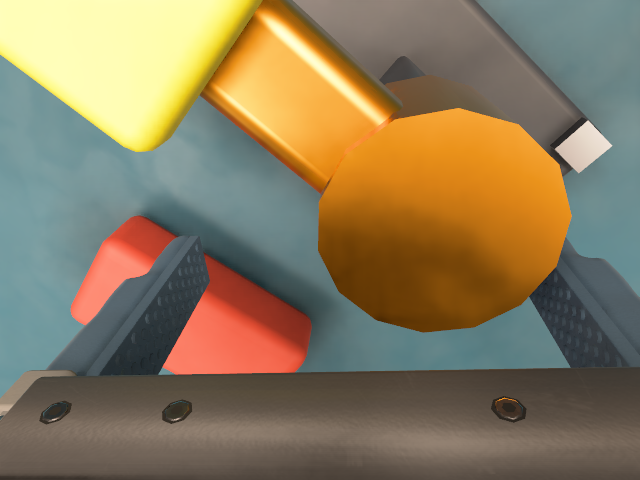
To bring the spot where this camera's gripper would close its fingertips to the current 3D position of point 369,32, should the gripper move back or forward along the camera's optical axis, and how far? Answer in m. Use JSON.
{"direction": "forward", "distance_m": 0.021}

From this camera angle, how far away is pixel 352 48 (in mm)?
188

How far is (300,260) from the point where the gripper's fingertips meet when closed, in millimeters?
95

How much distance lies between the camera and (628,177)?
217 mm

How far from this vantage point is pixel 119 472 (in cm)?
6.3

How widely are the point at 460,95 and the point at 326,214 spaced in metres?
0.04

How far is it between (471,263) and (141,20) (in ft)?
0.25

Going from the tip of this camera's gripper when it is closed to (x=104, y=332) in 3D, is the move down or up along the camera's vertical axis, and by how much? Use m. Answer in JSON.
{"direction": "down", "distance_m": 0.019}

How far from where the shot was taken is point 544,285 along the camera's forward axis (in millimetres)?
130

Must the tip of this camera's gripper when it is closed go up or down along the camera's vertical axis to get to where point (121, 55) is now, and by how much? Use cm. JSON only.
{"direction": "up", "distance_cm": 3.5}

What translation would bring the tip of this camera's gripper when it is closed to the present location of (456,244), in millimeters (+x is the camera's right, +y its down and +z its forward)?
(17, -3, -67)

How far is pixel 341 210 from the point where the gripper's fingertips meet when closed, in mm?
70

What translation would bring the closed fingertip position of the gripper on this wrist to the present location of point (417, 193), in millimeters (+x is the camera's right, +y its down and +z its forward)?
(7, -14, -72)

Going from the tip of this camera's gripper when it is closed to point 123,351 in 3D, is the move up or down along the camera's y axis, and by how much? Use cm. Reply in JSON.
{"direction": "down", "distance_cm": 2.3}

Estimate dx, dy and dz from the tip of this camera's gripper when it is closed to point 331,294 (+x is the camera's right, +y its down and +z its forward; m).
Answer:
(-0.006, 0.027, 0.101)

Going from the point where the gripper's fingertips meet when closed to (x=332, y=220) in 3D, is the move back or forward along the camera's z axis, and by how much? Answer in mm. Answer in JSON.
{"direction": "back", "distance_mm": 67}

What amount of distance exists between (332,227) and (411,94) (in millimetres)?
36

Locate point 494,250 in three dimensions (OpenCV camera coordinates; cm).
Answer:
(3.7, 0.2, 9.6)

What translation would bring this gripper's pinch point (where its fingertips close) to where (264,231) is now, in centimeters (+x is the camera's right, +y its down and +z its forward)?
(-4.3, -0.9, 8.6)

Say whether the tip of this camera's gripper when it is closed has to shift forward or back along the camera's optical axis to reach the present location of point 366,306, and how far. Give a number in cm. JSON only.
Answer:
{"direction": "back", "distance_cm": 5.8}
